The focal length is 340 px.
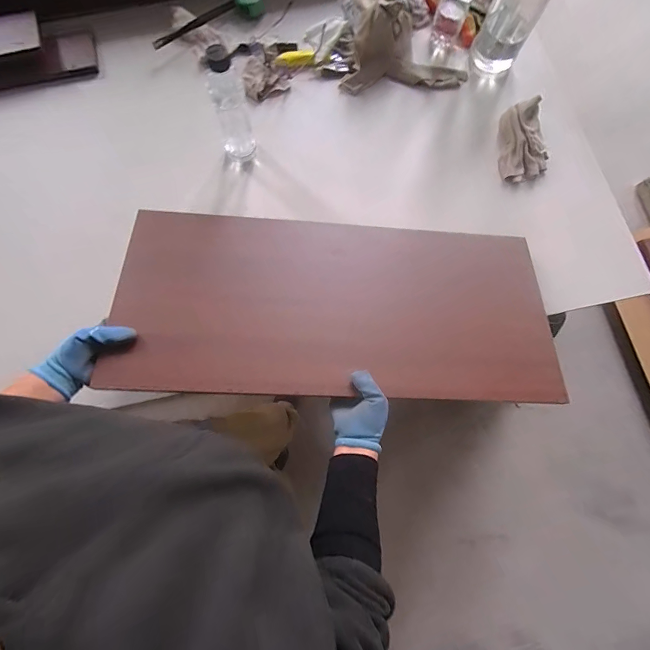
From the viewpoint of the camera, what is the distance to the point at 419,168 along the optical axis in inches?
31.36

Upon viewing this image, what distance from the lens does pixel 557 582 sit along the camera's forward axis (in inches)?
49.89

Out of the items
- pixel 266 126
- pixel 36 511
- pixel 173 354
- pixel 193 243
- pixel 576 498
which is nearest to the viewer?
pixel 36 511

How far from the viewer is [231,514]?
27.7 centimetres

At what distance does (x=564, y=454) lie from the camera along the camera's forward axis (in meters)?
1.45

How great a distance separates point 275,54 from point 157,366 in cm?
75.5

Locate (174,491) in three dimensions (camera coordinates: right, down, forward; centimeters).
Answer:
(-11.5, 12.5, 26.1)

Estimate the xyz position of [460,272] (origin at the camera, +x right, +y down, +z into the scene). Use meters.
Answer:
(0.258, -0.104, 0.660)

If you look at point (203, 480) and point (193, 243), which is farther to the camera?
point (193, 243)

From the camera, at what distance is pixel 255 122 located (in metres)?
0.75

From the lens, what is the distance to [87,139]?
34.02 inches

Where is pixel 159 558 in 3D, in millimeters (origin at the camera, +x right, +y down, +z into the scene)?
(-103, 144, 216)

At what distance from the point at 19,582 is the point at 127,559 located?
50mm

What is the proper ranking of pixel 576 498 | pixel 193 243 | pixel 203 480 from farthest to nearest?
pixel 576 498 → pixel 193 243 → pixel 203 480

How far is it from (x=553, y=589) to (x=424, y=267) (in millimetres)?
1355

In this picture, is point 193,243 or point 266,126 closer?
point 193,243

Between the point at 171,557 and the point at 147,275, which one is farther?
the point at 147,275

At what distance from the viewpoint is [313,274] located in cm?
60.1

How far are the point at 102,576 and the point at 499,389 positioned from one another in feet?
1.85

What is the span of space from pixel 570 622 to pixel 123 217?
2.06 metres

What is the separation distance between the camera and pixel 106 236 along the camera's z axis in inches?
43.68

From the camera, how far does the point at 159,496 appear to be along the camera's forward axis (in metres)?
0.25

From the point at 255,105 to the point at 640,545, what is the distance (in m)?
2.07
